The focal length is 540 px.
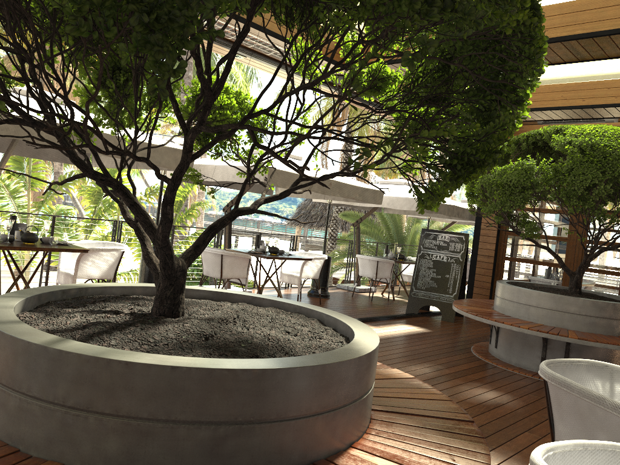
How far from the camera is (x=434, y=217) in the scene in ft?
40.4

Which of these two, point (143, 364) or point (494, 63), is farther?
point (494, 63)

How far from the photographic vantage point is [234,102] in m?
3.39

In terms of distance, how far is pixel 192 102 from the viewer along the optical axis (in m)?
3.47

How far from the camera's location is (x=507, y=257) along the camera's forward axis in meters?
9.54

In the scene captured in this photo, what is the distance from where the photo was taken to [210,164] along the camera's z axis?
276 inches

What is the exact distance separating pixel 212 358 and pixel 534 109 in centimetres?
599

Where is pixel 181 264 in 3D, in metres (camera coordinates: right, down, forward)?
(-0.54, 0.18, 2.25)

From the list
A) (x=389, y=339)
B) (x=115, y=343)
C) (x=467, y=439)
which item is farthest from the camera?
(x=389, y=339)

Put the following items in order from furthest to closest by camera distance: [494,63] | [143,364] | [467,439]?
[467,439]
[494,63]
[143,364]

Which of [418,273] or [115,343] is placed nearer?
[115,343]

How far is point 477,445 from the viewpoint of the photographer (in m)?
2.07

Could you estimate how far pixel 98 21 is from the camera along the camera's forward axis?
105cm

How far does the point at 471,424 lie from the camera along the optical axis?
90.9 inches

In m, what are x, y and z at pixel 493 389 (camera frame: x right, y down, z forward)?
(1.64, 1.50, 4.80)

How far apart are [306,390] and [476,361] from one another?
4572 millimetres

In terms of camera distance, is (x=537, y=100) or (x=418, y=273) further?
(x=418, y=273)

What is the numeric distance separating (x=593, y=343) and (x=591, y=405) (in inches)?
123

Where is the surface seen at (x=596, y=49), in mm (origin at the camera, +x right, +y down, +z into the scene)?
(2349, -1415, 4408)

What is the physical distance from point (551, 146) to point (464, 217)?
4293 mm

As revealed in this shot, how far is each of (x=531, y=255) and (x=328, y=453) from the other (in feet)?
27.4

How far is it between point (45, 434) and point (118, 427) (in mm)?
237

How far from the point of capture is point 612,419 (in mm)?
2115
